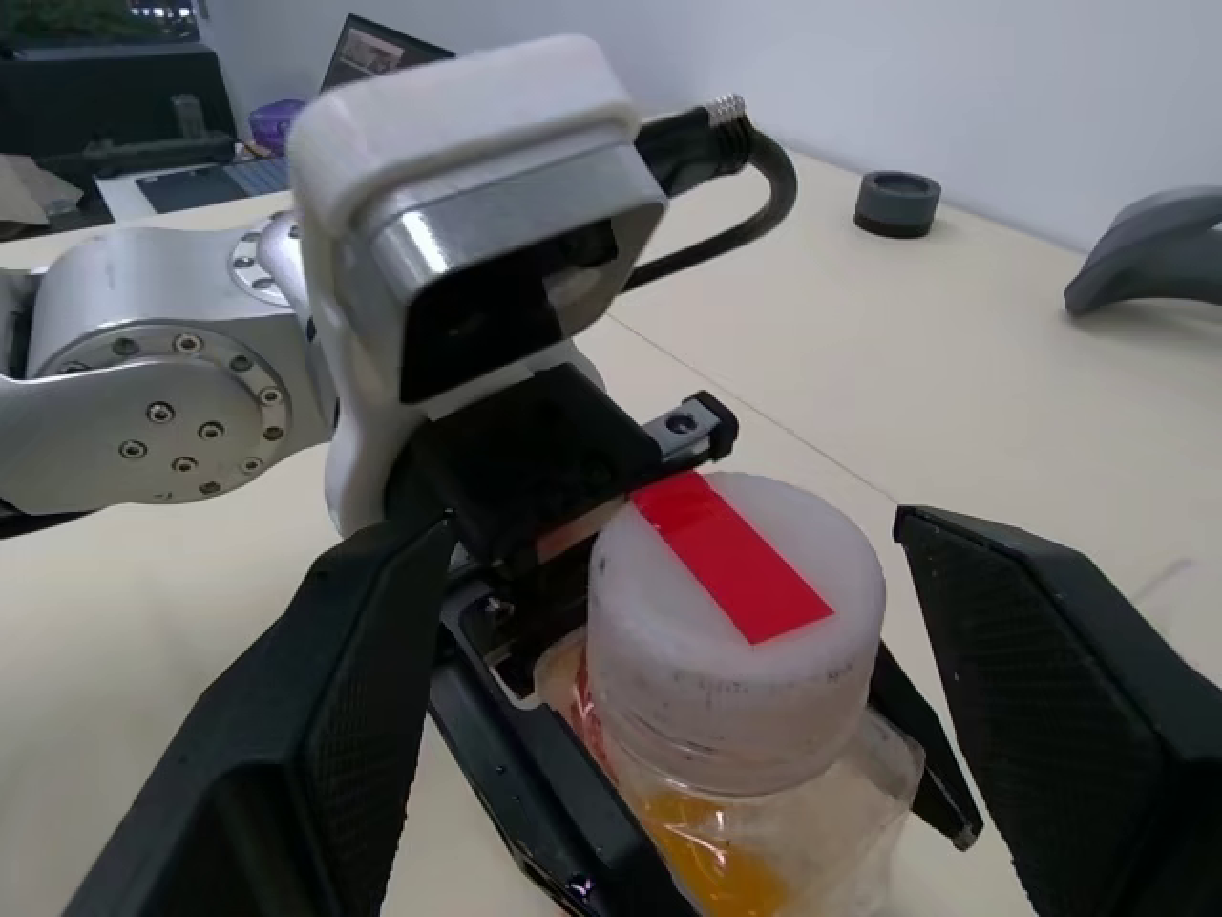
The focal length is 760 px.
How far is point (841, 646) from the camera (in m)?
0.095
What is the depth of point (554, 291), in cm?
11.6
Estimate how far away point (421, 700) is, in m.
0.084
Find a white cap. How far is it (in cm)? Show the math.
Location: (736, 717)
Endpoints: (590, 613), (875, 654)
Apparent span = √((875 - 590)² + (654 - 613)²) = 288 px
Actual span ≈ 3.8 cm
Depth = focal length × actual span / apparent span = 760 × 3.8 / 288 = 10.0 cm
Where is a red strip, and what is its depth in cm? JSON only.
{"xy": [728, 554], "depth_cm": 10.6}
